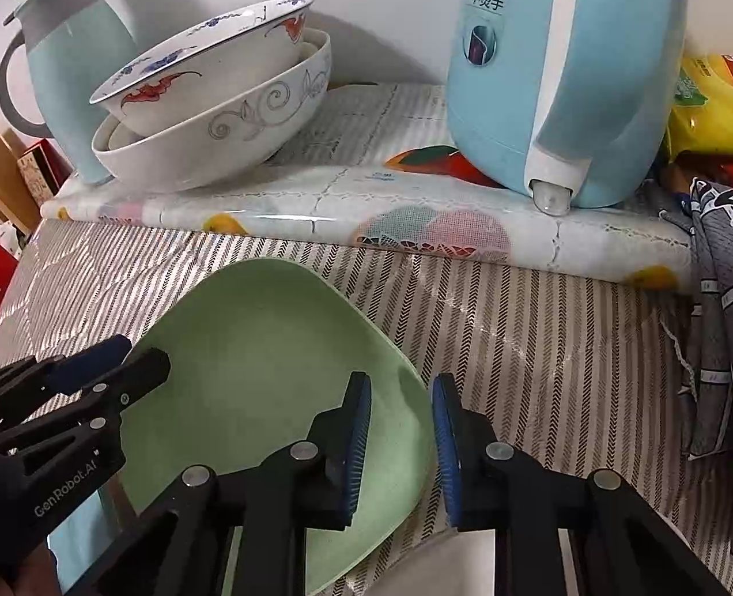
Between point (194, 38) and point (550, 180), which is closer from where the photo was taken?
point (550, 180)

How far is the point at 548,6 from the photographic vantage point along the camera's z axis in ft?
0.304

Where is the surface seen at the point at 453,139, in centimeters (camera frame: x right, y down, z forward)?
(5.6, -10.6, 21.4)

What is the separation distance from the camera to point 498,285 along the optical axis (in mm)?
172

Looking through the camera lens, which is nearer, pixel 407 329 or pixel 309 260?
pixel 407 329

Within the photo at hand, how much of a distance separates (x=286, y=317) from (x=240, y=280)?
0.030m

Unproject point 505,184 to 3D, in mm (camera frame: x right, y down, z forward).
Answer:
(78, -65, 183)

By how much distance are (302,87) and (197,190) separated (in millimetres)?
98

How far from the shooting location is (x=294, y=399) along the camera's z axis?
152 millimetres

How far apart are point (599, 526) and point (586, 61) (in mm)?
115

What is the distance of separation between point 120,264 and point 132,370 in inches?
5.28

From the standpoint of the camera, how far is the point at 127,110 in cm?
15.8

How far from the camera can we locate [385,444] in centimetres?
12.8

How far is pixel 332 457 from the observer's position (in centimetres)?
7.6

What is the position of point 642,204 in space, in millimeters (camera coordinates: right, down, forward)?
(171, -59, 167)

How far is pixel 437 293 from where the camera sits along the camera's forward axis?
176mm

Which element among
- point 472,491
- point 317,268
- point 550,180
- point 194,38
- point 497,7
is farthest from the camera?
point 194,38

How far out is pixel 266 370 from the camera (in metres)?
0.159

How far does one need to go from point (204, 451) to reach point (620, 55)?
0.222 metres

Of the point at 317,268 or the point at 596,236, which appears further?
the point at 317,268

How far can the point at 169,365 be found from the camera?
6.41 inches

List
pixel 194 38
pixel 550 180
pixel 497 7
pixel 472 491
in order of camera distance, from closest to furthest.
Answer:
1. pixel 472 491
2. pixel 497 7
3. pixel 550 180
4. pixel 194 38

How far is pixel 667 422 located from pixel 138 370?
0.262 metres
